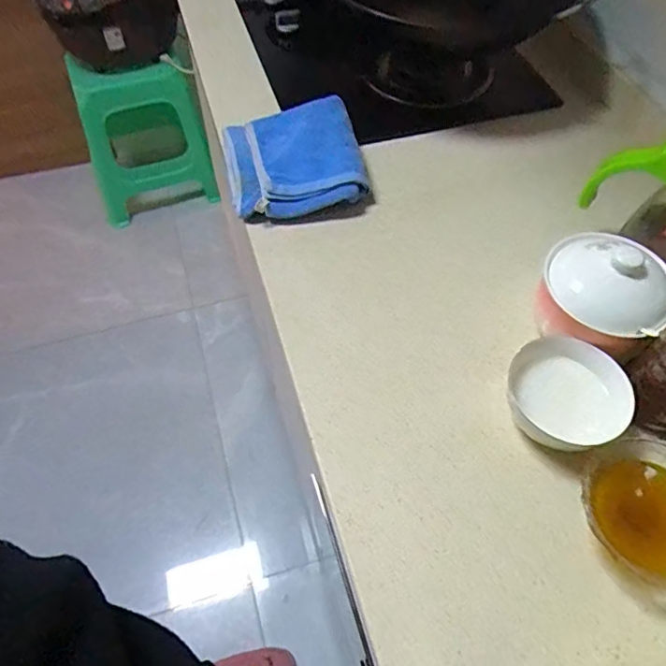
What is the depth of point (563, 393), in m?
0.489
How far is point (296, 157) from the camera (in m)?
0.686
